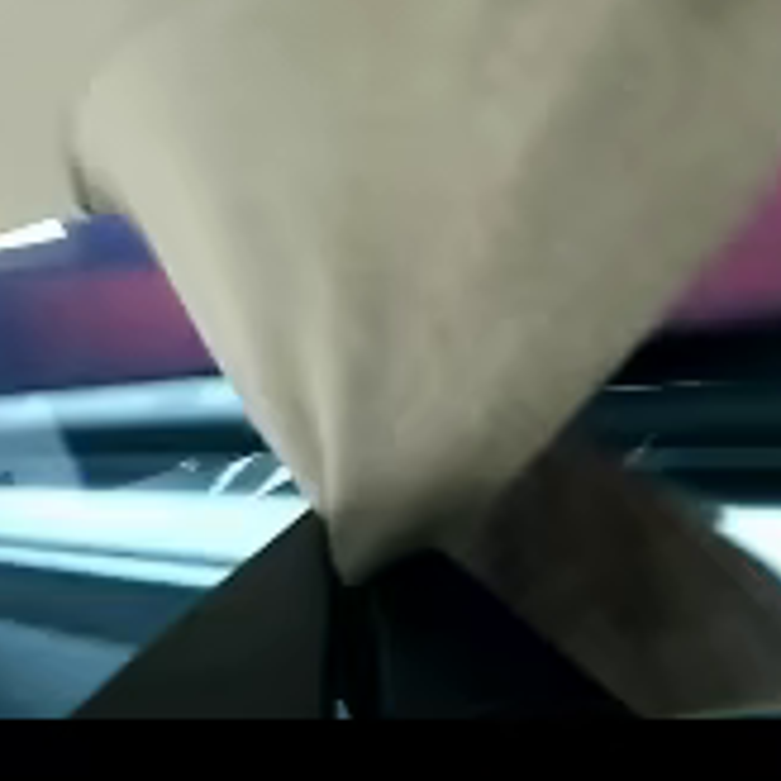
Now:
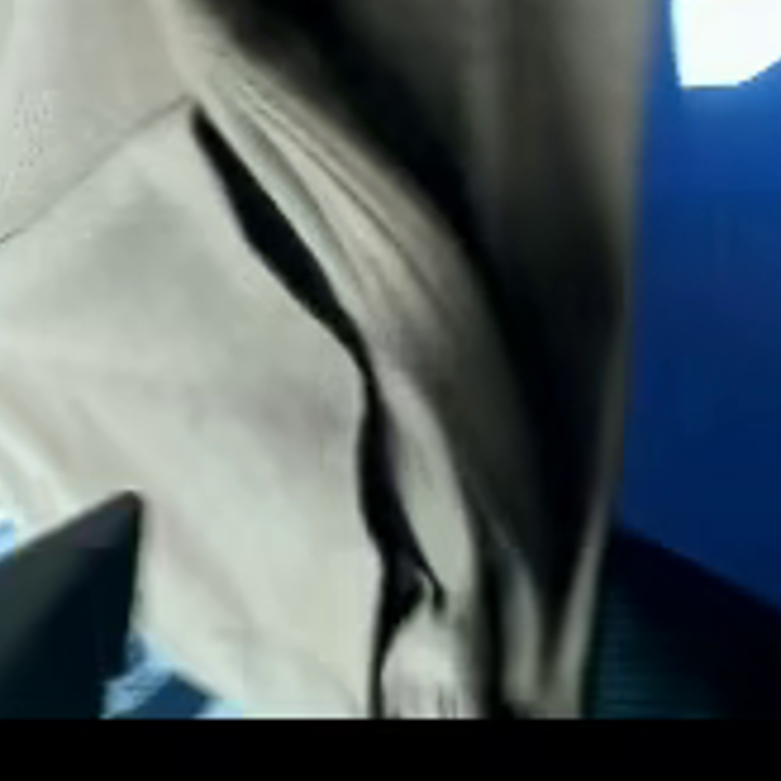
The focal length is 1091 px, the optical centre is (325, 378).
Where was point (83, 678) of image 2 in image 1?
on the gripper
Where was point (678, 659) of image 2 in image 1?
on the gripper
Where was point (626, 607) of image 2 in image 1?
on the gripper
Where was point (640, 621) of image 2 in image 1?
on the gripper
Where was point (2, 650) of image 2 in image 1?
on the gripper
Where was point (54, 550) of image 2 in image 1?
on the gripper
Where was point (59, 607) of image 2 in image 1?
on the gripper
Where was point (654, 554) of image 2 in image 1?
on the gripper
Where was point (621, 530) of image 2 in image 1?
on the gripper
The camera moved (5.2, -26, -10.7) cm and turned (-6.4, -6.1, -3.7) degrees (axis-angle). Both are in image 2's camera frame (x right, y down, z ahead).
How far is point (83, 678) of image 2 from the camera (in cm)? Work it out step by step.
In image 1: it moves with the camera, so can't triangulate
Depth by eye: about 14.0 cm
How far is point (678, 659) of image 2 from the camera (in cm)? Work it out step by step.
In image 1: it moves with the camera, so can't triangulate
Depth by eye: about 12.2 cm
